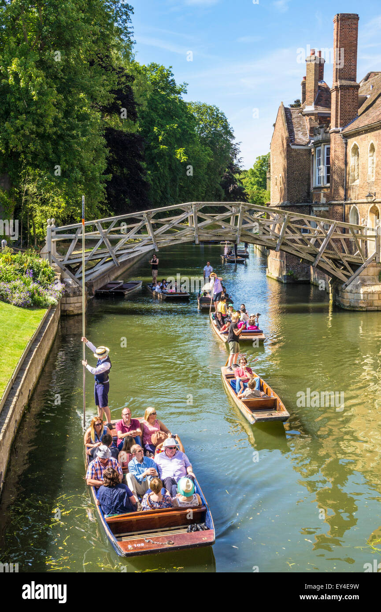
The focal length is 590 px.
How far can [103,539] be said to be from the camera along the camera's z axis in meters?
7.90

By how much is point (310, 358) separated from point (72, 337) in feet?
26.1

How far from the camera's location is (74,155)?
2545 cm

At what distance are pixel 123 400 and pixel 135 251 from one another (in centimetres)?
1354

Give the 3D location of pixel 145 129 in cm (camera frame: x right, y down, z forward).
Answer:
(-360, -1417, 4753)

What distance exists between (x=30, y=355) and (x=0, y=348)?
0.87 m

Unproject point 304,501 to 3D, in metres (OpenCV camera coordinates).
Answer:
(1.73, 2.96, 8.99)

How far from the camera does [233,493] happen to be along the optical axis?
924 cm

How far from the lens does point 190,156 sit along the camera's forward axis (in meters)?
53.1

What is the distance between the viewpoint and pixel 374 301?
2423cm

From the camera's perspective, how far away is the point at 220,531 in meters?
8.14

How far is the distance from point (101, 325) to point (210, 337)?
439 centimetres

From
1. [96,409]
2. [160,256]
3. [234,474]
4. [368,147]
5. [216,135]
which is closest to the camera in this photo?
[234,474]

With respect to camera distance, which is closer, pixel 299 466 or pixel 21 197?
pixel 299 466

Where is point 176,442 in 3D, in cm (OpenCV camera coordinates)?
(-22, 212, 921)

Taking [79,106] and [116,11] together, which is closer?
[79,106]

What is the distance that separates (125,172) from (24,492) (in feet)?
105

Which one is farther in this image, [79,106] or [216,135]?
[216,135]

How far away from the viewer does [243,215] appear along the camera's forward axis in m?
24.7

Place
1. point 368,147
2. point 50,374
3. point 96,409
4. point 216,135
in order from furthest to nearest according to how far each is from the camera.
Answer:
point 216,135, point 368,147, point 50,374, point 96,409

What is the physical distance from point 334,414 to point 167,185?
39.0 metres

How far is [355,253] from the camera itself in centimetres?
2620

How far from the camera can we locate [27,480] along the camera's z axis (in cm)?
966
